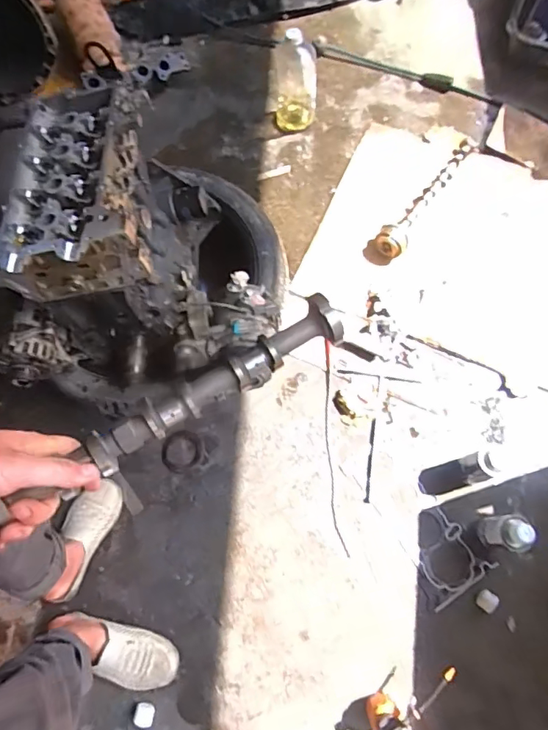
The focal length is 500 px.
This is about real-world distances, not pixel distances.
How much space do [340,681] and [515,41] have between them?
190.1 centimetres

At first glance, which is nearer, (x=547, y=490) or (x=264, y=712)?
(x=264, y=712)

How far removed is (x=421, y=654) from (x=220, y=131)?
1.438m

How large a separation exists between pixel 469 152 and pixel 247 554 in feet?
3.933

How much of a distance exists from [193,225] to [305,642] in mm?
960

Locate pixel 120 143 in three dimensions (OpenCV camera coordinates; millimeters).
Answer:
(-283, -409, 917)

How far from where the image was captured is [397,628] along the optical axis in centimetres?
101.7

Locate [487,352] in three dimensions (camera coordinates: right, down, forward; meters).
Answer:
(0.523, -0.031, 1.218)

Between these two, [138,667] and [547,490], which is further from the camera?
[547,490]

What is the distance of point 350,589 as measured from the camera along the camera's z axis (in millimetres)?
1050

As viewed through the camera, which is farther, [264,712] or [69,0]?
[69,0]

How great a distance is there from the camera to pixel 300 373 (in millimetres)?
1206

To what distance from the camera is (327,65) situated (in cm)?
150.3

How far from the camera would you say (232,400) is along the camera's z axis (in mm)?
1187

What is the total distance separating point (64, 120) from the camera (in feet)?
3.029

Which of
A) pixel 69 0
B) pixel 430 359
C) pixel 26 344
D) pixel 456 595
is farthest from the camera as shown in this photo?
pixel 69 0

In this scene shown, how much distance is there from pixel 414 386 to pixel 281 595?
0.561 m

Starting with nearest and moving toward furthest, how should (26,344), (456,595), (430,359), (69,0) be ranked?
1. (26,344)
2. (456,595)
3. (430,359)
4. (69,0)

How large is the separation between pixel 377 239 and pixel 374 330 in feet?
0.786

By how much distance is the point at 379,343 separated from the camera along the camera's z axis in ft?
3.981

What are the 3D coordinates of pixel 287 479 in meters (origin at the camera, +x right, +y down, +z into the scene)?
(0.031, 0.264, 1.142)

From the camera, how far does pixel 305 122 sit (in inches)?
56.36

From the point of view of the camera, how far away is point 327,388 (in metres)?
1.189
